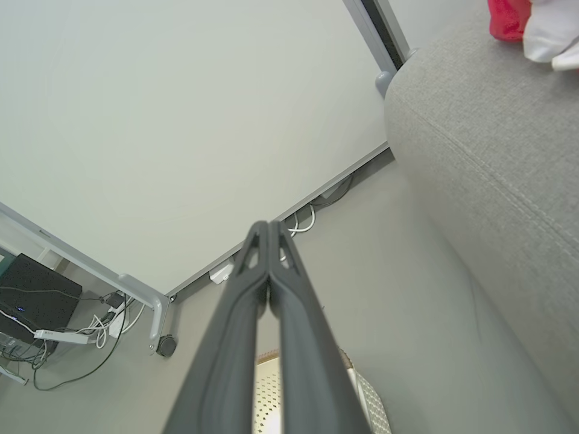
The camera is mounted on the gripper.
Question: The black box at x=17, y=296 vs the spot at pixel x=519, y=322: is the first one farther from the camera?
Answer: Yep.

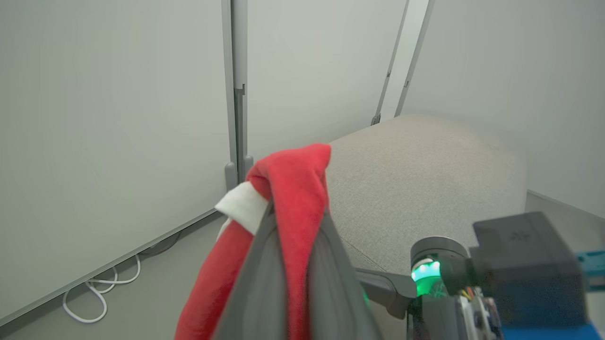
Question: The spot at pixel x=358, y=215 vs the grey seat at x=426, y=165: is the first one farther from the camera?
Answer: Nope.

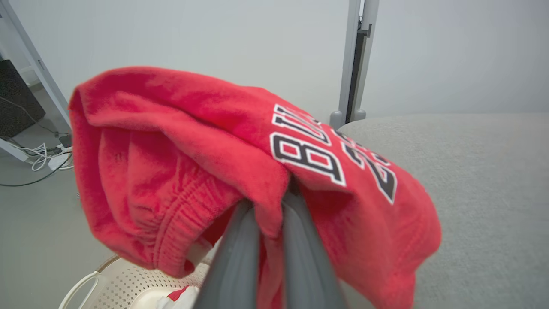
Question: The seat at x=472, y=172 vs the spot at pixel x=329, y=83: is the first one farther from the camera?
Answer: Nope.

